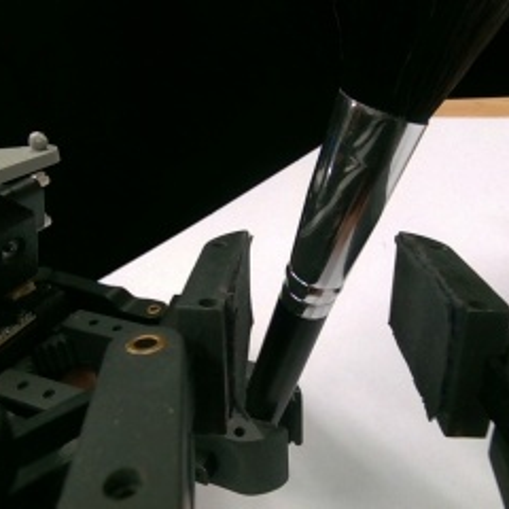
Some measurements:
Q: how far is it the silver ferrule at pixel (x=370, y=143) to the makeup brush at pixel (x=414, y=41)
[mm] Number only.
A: 17
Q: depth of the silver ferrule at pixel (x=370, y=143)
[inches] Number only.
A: 3.0
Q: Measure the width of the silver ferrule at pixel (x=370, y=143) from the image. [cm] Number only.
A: 1.4
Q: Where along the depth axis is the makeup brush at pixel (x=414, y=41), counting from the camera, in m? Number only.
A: 0.065
